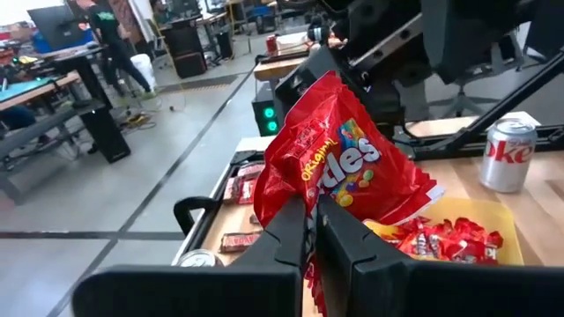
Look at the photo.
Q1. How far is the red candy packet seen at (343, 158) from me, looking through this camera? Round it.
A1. Depth: 0.1 m.

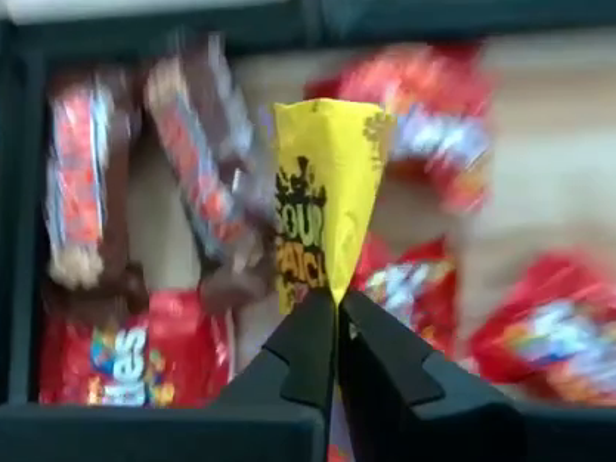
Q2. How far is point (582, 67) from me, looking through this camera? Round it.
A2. Depth: 0.2 m.

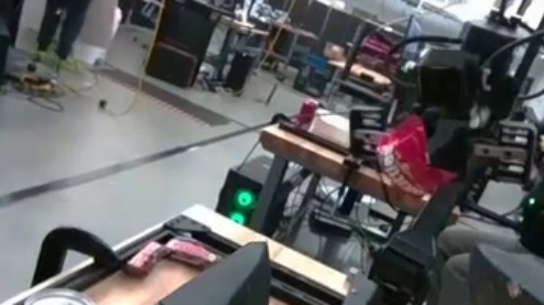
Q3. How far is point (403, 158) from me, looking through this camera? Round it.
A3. Depth: 0.4 m.

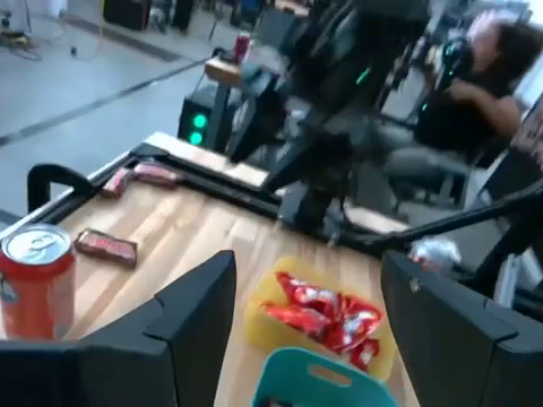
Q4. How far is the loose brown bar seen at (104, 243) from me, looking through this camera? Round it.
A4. Depth: 0.5 m.

